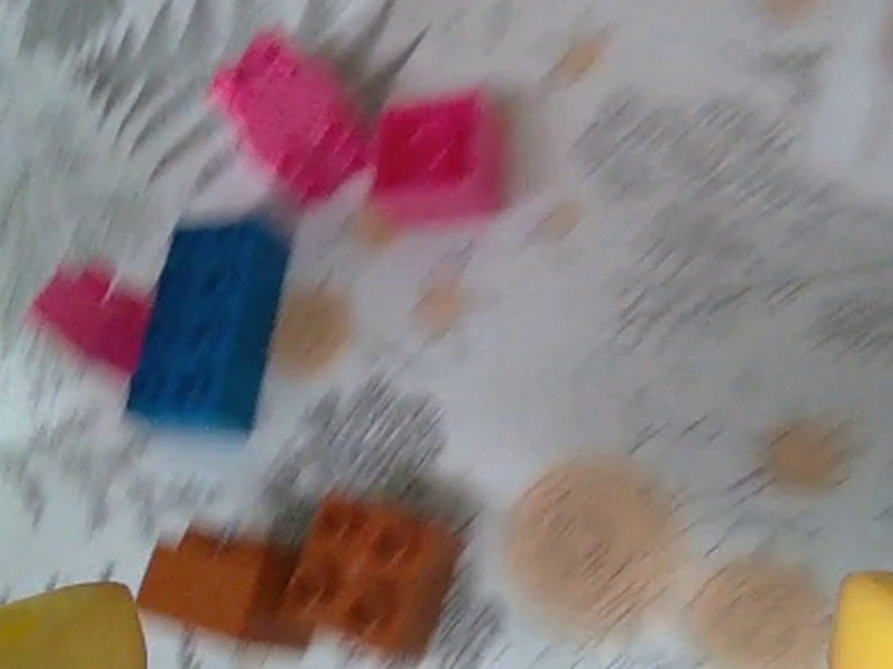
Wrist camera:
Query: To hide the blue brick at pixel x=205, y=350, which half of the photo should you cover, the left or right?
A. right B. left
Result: B.
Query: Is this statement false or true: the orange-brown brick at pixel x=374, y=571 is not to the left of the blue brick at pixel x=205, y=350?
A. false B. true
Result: B.
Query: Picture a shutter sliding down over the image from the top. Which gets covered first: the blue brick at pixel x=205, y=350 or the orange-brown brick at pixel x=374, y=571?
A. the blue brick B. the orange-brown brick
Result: A.
